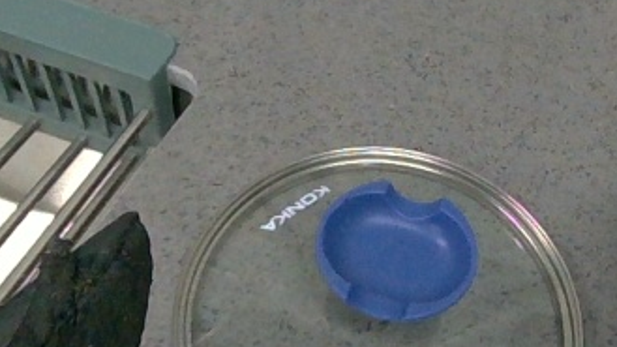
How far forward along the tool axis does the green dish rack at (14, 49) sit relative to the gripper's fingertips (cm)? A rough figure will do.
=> Something like 31 cm.
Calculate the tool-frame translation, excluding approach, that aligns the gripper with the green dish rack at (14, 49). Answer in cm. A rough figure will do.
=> It's 23 cm left and 12 cm down in the gripper's frame.
